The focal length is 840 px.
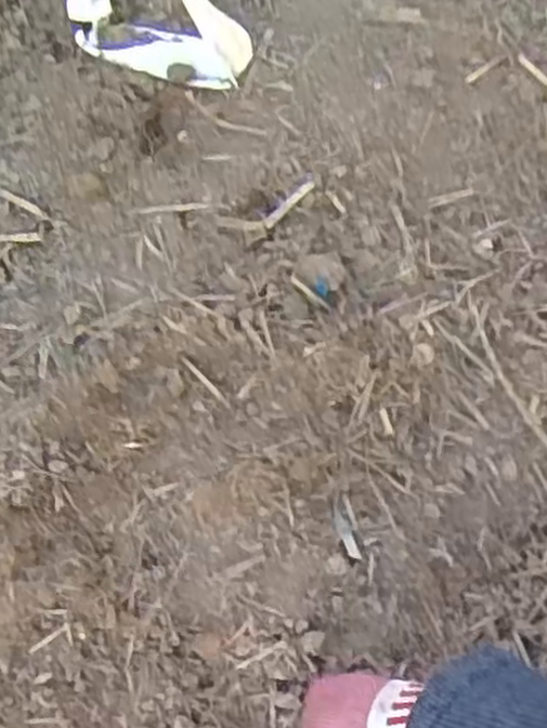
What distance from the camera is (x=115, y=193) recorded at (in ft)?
1.933

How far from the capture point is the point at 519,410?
0.558 m

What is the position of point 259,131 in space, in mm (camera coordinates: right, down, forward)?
(-12, -160, 619)

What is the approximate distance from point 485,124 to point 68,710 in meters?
0.478

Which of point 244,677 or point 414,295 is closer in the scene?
point 244,677

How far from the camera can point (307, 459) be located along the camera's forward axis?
1.691 ft

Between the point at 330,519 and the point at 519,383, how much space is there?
0.155 meters

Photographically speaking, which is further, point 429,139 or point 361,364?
point 429,139

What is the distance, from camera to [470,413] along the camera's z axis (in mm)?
559

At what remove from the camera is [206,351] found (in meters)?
0.553

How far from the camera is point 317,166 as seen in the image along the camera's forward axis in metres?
0.605

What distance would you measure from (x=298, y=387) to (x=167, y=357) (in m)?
0.088

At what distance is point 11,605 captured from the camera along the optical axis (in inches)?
18.31

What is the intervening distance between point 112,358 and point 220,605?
17.3cm

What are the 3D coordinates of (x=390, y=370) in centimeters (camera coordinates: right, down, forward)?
(7.5, 0.6, 56.0)

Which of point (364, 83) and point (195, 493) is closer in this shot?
point (195, 493)

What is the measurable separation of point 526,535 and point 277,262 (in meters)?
0.240

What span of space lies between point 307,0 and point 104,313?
289mm

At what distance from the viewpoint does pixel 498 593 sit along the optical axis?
1.714 ft

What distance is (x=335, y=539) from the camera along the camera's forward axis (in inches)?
20.12

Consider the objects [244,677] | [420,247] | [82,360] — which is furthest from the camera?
[420,247]

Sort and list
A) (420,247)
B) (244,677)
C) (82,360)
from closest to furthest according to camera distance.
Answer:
(244,677) → (82,360) → (420,247)

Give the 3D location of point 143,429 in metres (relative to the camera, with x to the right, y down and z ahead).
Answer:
(-0.082, 0.042, 0.524)
